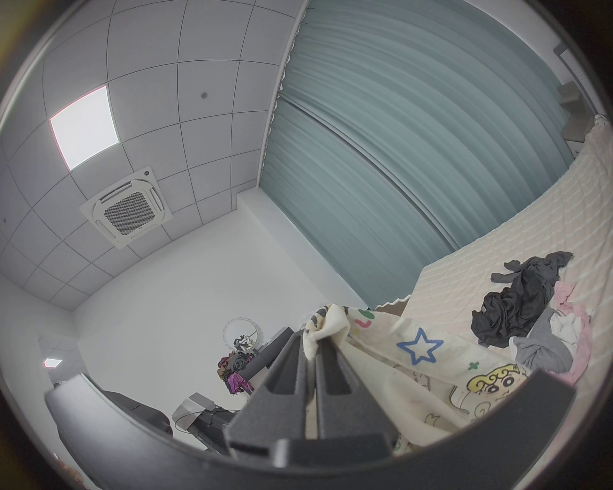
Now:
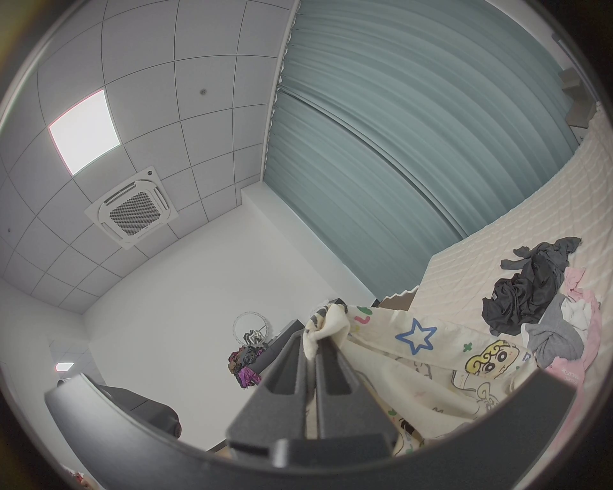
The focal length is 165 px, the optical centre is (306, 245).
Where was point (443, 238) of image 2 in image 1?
[436, 250]
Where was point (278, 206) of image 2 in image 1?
[273, 212]
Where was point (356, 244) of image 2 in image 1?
[349, 253]
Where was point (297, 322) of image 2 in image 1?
[288, 329]
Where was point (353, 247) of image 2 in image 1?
[346, 256]
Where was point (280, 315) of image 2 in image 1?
[272, 322]
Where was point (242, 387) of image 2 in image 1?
[231, 393]
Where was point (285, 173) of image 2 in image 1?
[282, 179]
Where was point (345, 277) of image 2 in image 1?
[337, 285]
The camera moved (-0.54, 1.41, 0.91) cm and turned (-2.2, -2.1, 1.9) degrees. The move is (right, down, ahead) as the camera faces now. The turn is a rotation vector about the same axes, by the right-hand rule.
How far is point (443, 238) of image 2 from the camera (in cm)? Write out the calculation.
Match in image 1: (436, 250)
Lens distortion: too large to triangulate
Depth by eye ≈ 125.8 cm
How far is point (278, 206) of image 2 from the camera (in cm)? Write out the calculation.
Match in image 1: (273, 212)
Lens distortion: small
Without the rotation = (273, 212) rotated by (2.2, 2.1, -1.9) degrees = (278, 207)
Parallax in y = 207 - 206 = 1 px, too small to triangulate
Depth by eye ≈ 272.4 cm
